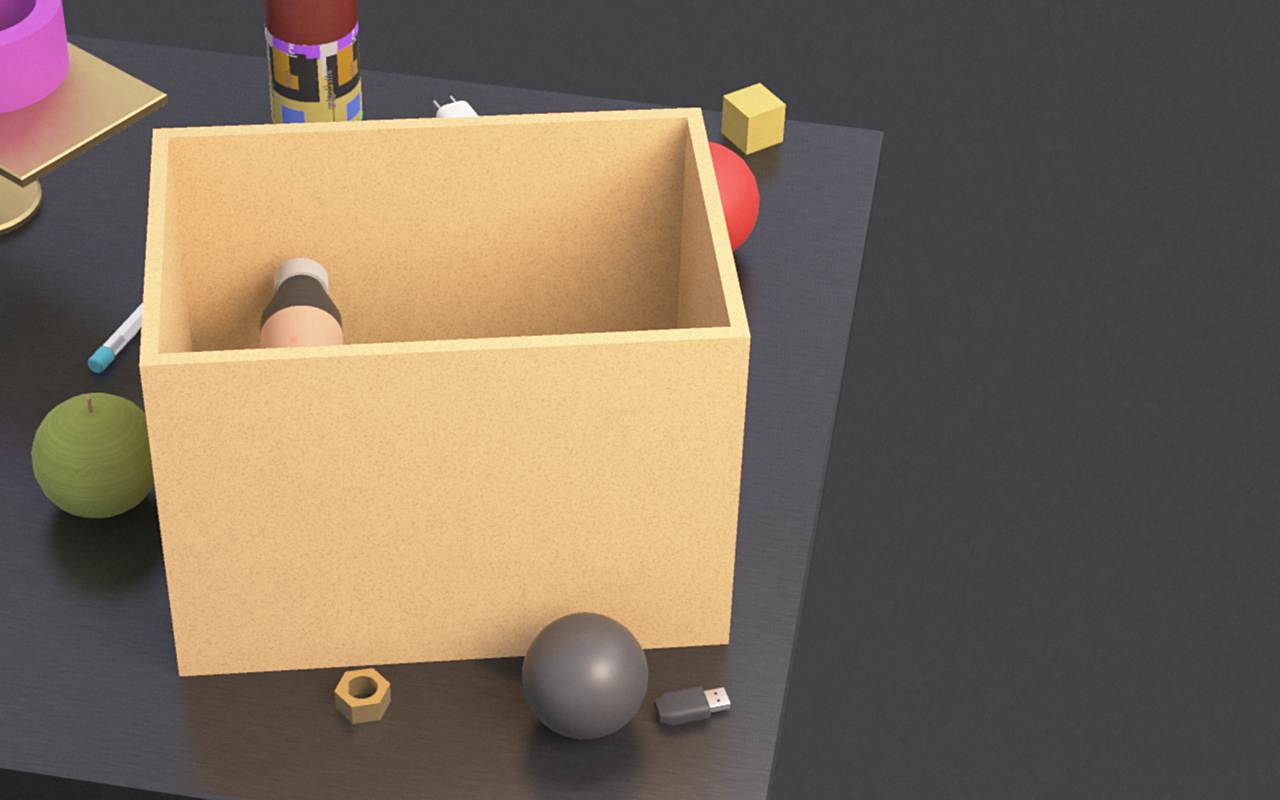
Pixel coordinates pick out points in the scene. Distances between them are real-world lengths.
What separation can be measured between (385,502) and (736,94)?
21.91 inches

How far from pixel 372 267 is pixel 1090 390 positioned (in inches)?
60.33

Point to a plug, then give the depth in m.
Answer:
[690, 705], 1.393 m

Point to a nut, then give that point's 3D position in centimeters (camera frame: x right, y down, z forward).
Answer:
[359, 686], at (-15.1, 15.4, 140.3)

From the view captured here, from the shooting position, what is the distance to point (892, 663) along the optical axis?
8.375 feet

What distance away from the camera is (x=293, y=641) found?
140.4 centimetres

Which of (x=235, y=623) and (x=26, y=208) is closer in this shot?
(x=235, y=623)

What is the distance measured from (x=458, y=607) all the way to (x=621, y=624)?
92 millimetres

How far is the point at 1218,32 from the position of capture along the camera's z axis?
135.00 inches

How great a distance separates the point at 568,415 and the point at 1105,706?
4.345ft

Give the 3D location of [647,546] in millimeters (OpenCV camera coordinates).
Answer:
(4, 78, 1386)

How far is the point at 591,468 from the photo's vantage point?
1345 millimetres

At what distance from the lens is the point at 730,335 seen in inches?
51.11

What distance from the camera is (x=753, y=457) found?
1.559m

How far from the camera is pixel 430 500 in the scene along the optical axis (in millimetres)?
1347

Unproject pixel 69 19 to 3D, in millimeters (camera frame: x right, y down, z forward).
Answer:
(-739, -493, 3378)

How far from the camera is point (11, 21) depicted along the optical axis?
1.661 m

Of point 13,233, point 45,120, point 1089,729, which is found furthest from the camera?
point 1089,729

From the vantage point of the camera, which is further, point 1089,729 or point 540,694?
point 1089,729
